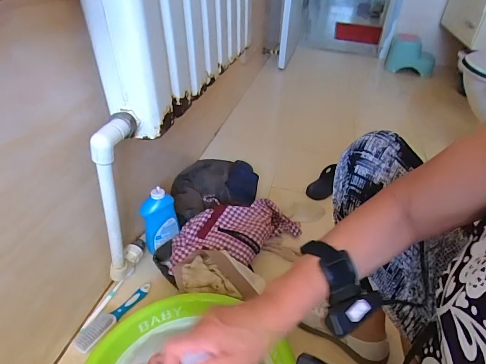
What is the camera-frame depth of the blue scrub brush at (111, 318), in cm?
71.6
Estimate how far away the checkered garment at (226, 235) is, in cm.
85.4
